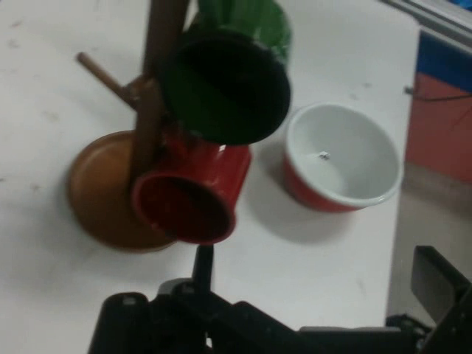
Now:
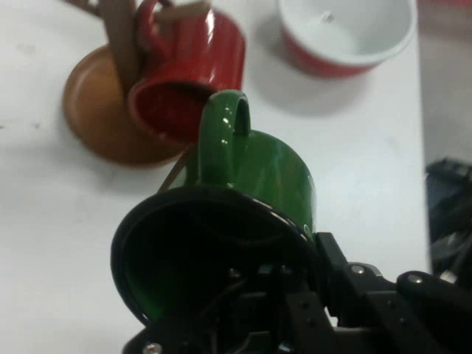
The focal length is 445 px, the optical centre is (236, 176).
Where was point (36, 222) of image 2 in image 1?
[4, 280]
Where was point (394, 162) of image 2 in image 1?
[363, 304]
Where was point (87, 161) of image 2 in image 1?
[73, 232]
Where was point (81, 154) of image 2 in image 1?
[69, 224]
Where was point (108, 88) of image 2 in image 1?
[113, 170]
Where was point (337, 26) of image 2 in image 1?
[331, 166]
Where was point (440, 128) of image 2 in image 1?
[408, 282]
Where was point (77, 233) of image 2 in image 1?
[40, 301]
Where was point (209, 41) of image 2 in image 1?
[220, 152]
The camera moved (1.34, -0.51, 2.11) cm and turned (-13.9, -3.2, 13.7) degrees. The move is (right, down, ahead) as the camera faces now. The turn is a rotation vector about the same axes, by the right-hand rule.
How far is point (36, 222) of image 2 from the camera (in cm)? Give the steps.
Match in image 1: (4, 280)
Lens distortion: small
Without the rotation = (4, 280) rotated by (13.9, 3.2, -13.7) degrees = (59, 215)
Disparity in x = 59 − 36 = 23 px
Pixels from centre = 59 − 236 = -177 px
Depth = (focal length × move right − pixels from centre × move ahead) / disparity = (445 × 1.34 − (-177) × 2.11) / 23 = (596.3 − (-373.47)) / 23 = 969.77 / 23 = 42.2 cm
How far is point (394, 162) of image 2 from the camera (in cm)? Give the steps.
Match in image 1: (363, 304)
Lens distortion: small
Without the rotation = (363, 304) rotated by (13.9, 3.2, -13.7) degrees = (400, 159)
Disparity in x = 400 − 394 = 6 px, too small to triangulate
Depth ≈ 48.2 cm
